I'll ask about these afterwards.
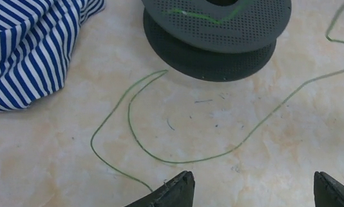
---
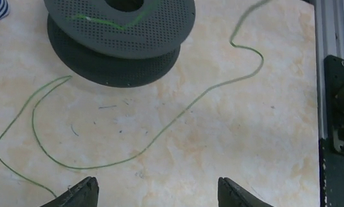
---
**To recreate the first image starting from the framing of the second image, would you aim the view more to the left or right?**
left

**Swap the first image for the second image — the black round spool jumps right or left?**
left

